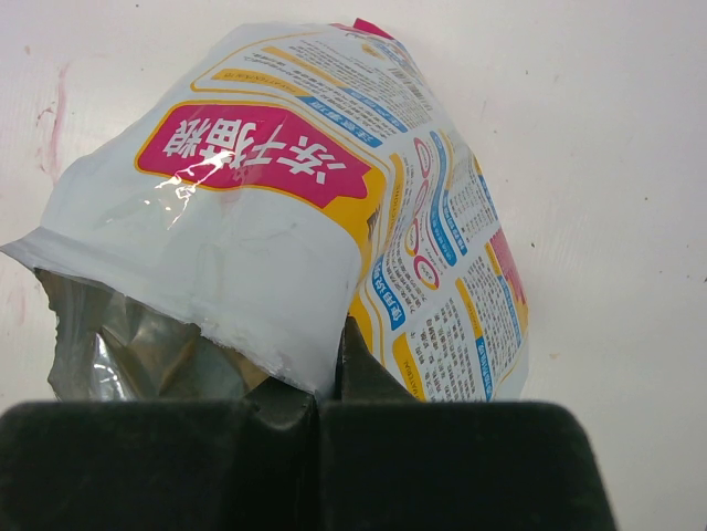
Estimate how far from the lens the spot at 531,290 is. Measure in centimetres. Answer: Roughly 42 centimeters.
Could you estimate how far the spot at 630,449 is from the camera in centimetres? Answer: Roughly 43 centimeters.
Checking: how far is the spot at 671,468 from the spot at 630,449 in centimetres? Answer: Roughly 5 centimeters.
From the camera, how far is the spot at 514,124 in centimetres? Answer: Roughly 40 centimeters.
